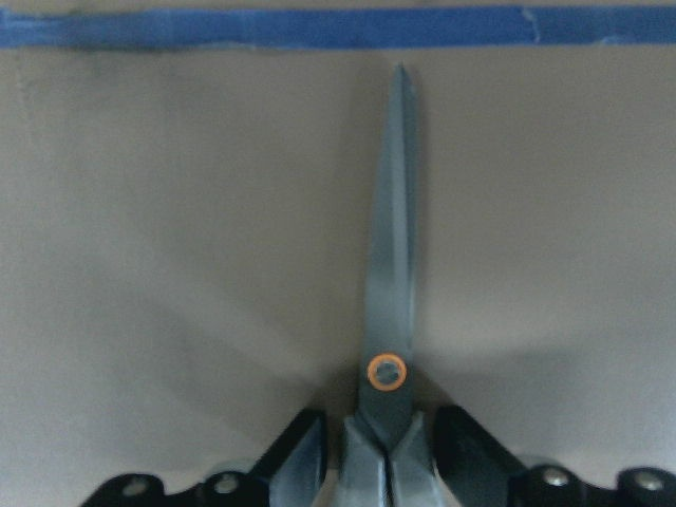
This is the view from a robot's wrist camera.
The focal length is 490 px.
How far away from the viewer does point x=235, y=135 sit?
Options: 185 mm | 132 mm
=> 132 mm
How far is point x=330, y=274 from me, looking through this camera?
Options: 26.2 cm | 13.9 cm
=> 13.9 cm
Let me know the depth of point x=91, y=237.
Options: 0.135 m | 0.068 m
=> 0.135 m
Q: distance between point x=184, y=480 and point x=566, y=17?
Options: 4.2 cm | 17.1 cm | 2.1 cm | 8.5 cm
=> 17.1 cm
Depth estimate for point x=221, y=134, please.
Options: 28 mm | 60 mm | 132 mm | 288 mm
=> 132 mm
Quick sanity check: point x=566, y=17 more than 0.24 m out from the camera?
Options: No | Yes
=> No
